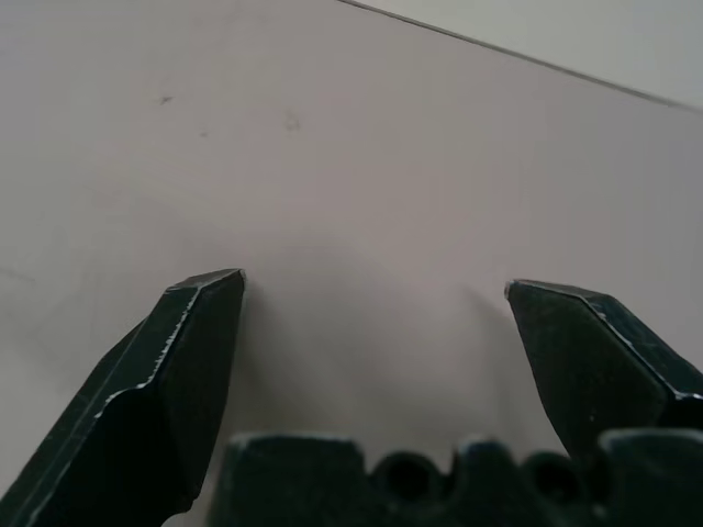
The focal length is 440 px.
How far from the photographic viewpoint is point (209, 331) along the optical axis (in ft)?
0.244

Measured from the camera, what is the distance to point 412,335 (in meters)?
0.106

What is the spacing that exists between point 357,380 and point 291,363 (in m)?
0.016

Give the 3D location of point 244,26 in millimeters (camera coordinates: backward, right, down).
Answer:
(-143, -34, -79)

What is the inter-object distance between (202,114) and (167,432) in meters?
0.098

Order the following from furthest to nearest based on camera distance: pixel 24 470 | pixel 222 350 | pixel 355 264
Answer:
pixel 355 264 → pixel 222 350 → pixel 24 470

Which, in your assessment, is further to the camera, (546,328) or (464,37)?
(464,37)

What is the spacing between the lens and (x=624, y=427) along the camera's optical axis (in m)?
0.065

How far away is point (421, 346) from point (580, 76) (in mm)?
115

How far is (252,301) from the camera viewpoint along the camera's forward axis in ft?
0.344

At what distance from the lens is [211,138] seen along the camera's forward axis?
0.125 meters

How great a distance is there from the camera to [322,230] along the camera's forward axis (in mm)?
115

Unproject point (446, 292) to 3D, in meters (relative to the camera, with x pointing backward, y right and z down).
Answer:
(-0.112, 0.026, 0.008)

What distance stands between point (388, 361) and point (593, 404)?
4.5 centimetres

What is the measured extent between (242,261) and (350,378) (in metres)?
0.039

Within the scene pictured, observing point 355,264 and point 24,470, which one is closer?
point 24,470

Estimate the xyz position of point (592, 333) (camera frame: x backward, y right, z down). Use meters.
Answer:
(-0.070, 0.040, 0.011)

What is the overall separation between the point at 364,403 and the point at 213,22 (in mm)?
129

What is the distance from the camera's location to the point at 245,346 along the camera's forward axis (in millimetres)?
101

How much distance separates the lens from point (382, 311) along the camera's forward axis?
10.8 cm

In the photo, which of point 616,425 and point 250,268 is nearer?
point 616,425

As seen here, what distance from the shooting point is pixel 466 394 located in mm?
102

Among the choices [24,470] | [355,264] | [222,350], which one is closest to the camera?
[24,470]
